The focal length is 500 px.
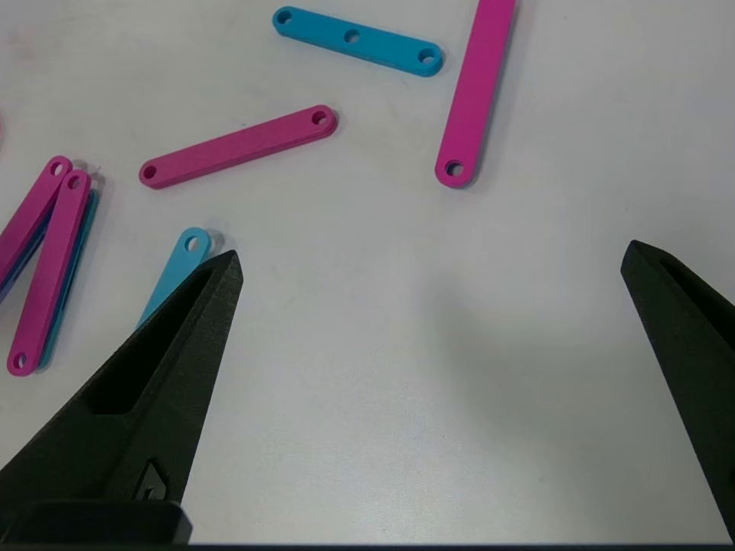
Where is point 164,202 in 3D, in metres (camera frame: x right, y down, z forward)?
(-0.125, -0.045, 0.314)

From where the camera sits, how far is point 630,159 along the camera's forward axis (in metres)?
0.24

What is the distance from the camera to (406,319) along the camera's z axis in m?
0.25

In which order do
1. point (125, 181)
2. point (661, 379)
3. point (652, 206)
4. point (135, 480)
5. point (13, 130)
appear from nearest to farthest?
1. point (135, 480)
2. point (661, 379)
3. point (652, 206)
4. point (125, 181)
5. point (13, 130)

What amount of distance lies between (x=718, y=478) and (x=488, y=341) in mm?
152

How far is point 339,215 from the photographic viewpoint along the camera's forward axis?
10.89 inches

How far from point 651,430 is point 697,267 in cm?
7.7

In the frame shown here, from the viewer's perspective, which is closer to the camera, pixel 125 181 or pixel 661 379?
pixel 661 379

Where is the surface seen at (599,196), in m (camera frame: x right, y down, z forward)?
(0.114, -0.039, 0.240)

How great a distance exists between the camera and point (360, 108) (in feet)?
0.96

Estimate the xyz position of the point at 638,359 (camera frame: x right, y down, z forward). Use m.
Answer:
(0.121, 0.037, 0.215)

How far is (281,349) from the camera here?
10.40 inches

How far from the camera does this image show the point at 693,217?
0.23m

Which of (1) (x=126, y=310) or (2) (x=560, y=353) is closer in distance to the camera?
(2) (x=560, y=353)

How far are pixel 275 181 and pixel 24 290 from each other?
18.0 centimetres

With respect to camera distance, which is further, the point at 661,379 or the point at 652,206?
the point at 652,206

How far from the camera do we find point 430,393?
23.6cm

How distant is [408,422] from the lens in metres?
0.23

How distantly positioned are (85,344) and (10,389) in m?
0.06

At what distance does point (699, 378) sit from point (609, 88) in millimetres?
212

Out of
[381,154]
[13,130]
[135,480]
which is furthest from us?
[13,130]

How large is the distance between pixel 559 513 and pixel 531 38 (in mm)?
244

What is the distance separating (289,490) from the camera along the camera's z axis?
242 mm
